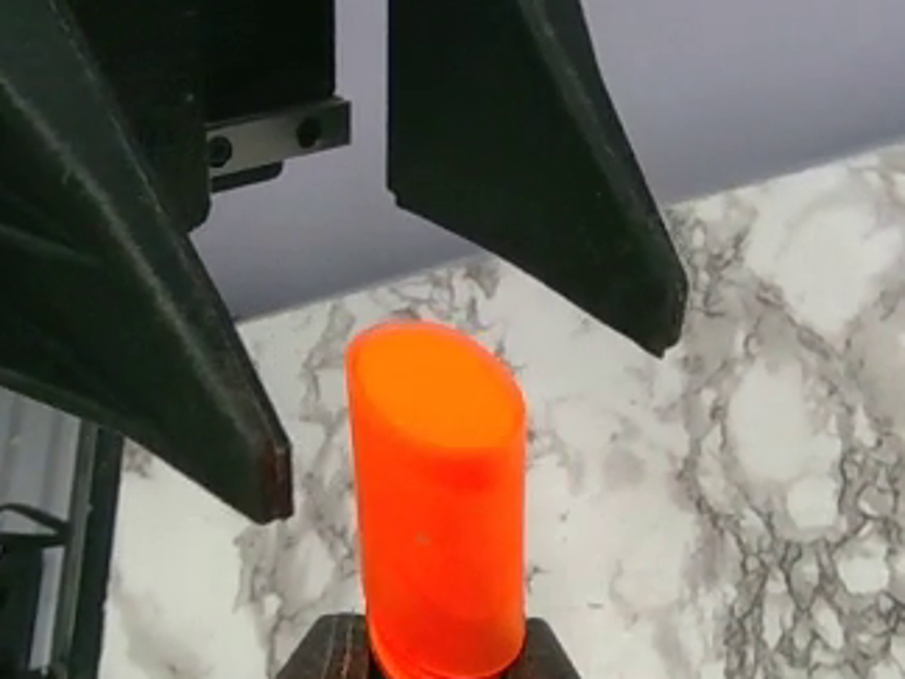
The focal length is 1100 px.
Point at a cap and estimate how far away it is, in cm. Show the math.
Pixel: (437, 406)
Opposite edges: (357, 520), (525, 508)
Span in the image = sqrt((525 - 357)^2 + (520 - 508)^2) = 168 px
Physical span: about 1.7 cm
Distance = focal length * physical span / span in the image = 1100 * 1.7 / 168 = 11.1 cm
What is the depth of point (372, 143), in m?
0.666
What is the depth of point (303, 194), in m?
0.683
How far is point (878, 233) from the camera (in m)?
0.615
